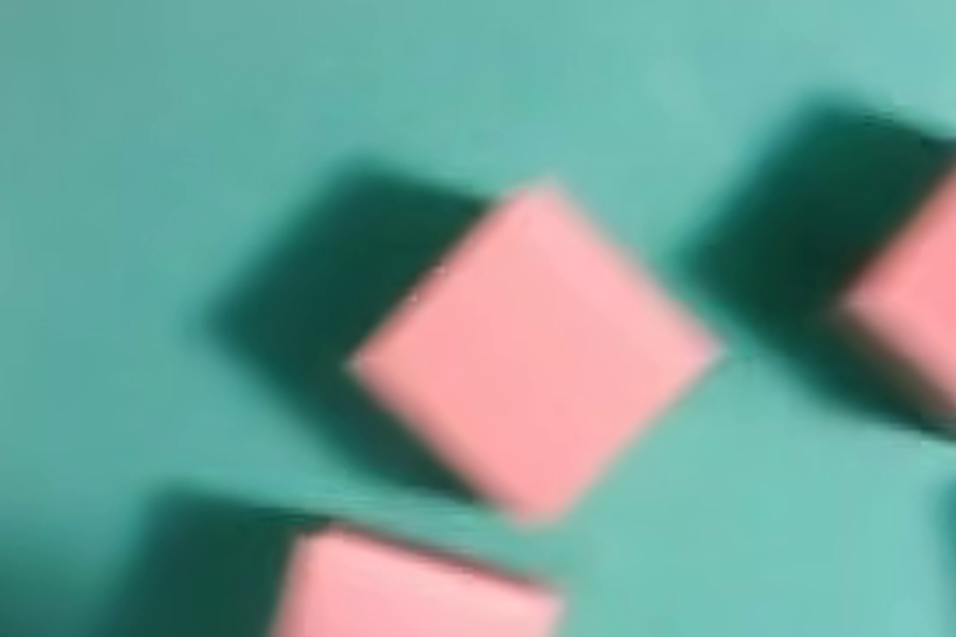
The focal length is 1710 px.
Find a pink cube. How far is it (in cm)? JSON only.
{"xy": [537, 348], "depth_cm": 21.0}
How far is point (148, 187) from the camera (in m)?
0.233
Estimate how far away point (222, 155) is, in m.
0.234
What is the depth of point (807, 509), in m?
0.244
